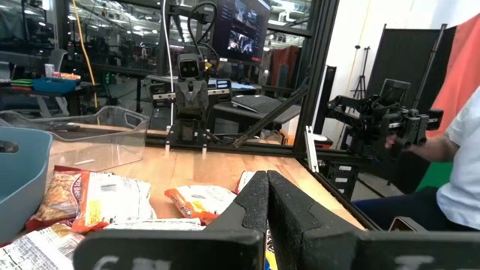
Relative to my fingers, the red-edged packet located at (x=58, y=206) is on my left.
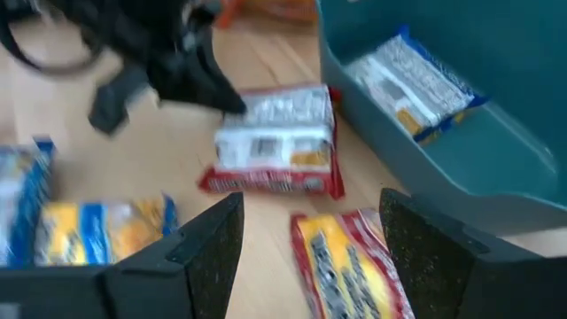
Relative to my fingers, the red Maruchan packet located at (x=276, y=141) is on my left.
